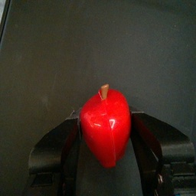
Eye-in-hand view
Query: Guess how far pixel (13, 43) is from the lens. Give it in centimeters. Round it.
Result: That's 21 centimeters.
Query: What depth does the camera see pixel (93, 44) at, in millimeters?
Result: Pixel (93, 44) sits about 203 millimeters away.
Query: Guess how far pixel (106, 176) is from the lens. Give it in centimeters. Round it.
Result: It's roughly 18 centimeters from the lens.
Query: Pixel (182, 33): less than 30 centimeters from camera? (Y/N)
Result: Y
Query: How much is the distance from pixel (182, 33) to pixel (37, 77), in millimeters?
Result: My estimate is 246 millimeters.
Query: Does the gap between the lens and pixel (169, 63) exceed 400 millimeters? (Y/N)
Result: N
